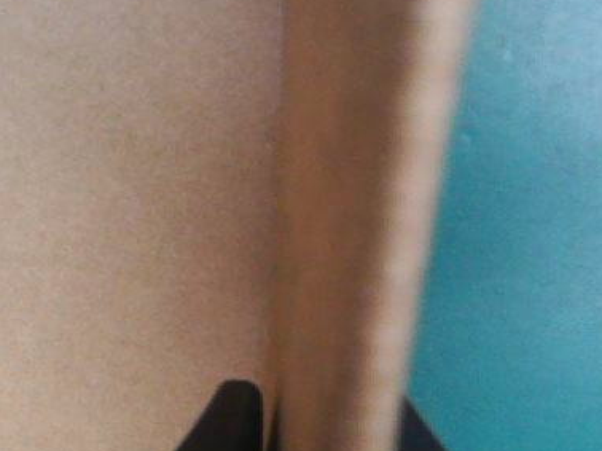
the depth at point (x=588, y=13)? Roughly is fine. Spell it out.
Answer:
thirteen centimetres
Is point (x=89, y=372) more distant from the camera than 12 centimetres? (Y/N)
Answer:
Y
Is point (x=263, y=352) in front of point (x=241, y=19), as seen from the camera? (Y/N)
Answer:
N
Is point (x=24, y=201) nearer than 30 centimetres to the camera or not? (Y/N)
Answer:
Y
How far from the camera would you say point (x=231, y=62) is? Roughly is fine. Spell it out.
Answer:
fourteen centimetres
How far is point (x=231, y=62) to point (x=24, y=201)? Roughly is fine. Spell it out.
Answer:
five centimetres
If I'm looking through this camera, how far away is point (x=169, y=115)? Roughly is fine. Spell it out.
Answer:
fifteen centimetres
